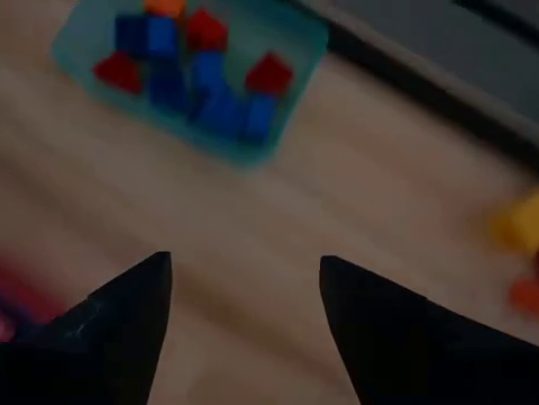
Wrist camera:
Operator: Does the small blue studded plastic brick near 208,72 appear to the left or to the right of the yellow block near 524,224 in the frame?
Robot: left
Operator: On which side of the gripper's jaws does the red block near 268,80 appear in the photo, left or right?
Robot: right
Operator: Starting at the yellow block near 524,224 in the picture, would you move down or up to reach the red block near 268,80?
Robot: up
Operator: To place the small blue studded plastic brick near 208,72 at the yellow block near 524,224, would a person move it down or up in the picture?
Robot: down
